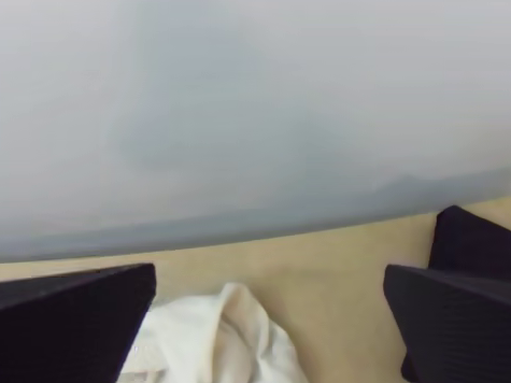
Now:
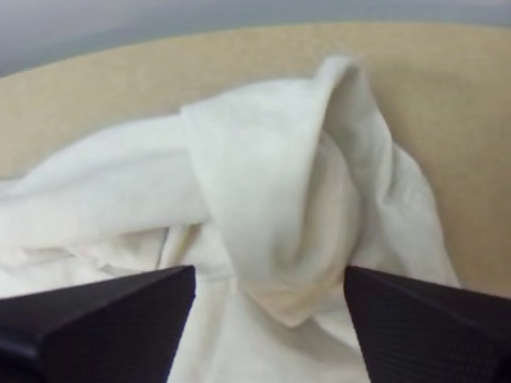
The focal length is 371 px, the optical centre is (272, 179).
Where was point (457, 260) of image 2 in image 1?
out of view
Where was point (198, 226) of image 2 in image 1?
[162, 372]
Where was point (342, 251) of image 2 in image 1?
[237, 382]
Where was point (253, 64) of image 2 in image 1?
[192, 272]
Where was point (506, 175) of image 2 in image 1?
[354, 331]
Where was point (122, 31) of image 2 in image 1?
[106, 233]
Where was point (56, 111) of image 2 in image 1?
hidden
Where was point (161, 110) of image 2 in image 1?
hidden
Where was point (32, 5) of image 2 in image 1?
[43, 209]
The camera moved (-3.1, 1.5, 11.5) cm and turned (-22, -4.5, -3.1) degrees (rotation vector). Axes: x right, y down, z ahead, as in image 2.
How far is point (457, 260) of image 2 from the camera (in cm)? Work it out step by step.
In image 1: out of view, so can't triangulate
Depth by eye ≈ 13.2 cm
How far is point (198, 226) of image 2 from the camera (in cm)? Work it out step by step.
In image 1: (162, 372)
Lens distortion: too large to triangulate
Depth by eye ≈ 13.6 cm
